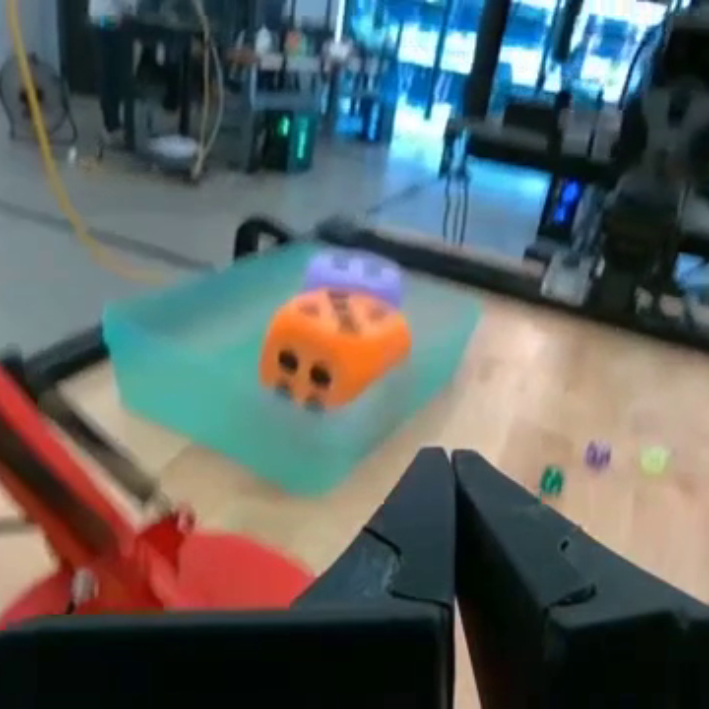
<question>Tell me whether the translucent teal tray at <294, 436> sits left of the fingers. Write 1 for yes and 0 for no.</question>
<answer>1</answer>
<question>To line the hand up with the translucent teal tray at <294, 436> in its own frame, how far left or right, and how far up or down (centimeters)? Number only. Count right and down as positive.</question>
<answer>-6.5, 10.8</answer>
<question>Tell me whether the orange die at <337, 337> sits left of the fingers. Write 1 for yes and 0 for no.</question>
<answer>1</answer>
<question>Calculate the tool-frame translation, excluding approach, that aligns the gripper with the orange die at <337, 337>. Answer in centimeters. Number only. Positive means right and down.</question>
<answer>-4.3, 6.6</answer>
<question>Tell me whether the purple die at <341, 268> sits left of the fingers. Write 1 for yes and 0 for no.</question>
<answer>1</answer>
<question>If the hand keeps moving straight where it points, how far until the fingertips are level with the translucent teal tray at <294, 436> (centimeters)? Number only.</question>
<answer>22.8</answer>
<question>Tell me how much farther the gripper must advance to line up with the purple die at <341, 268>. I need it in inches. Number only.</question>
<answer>15.8</answer>
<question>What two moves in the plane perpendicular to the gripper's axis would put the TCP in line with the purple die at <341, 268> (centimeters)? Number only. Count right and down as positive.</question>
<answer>-4.9, 4.8</answer>
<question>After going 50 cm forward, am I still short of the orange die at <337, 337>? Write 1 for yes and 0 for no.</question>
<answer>0</answer>
